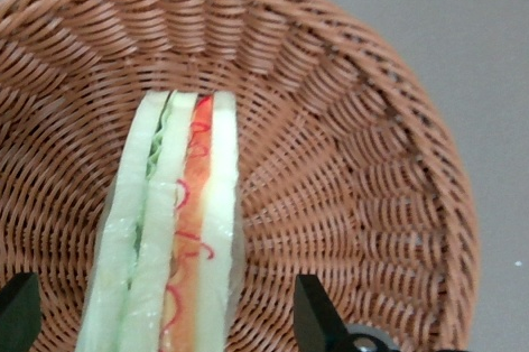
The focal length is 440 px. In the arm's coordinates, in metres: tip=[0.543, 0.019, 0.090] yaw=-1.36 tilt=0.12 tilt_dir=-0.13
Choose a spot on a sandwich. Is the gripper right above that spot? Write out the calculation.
Sandwich: pixel (166, 259)
Spot straight below the gripper: (170, 280)
Gap right in the picture ~ -0.001 m
Gap up in the picture ~ 0.010 m
Picture right, in the arm's axes = (cos(yaw), sin(yaw)) = (cos(-1.36), sin(-1.36)) = (0.209, -0.978)
Picture up, in the arm's axes = (-sin(yaw), cos(yaw)) = (0.978, 0.209)
Move = gap right * picture right + gap up * picture up = -0.001 * (0.209, -0.978) + 0.010 * (0.978, 0.209) = (0.010, 0.003) m
Target = tip + move = (0.543, 0.019) + (0.010, 0.003) = (0.553, 0.022) m
Length of the move = sqrt(0.010**2 + 0.003**2) = 0.010 m
Lined up (within 0.02 m)? 0.010 < 0.02, so yes
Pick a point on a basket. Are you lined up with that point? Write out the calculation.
Basket: pixel (345, 136)
Spot straight below the gripper: (170, 280)
Gap right in the picture ~ 0.093 m
Gap up in the picture ~ 0.051 m
Picture right, in the arm's axes = (cos(yaw), sin(yaw)) = (cos(-1.36), sin(-1.36)) = (0.209, -0.978)
Picture up, in the arm's axes = (-sin(yaw), cos(yaw)) = (0.978, 0.209)
Move = gap right * picture right + gap up * picture up = 0.093 * (0.209, -0.978) + 0.051 * (0.978, 0.209) = (0.069, -0.080) m
Target = tip + move = (0.543, 0.019) + (0.069, -0.080) = (0.612, -0.061) m
Length of the move = sqrt(0.069**2 + (-0.080)**2) = 0.106 m
Lined up (within 0.02 m)? 0.106 >= 0.02, so no
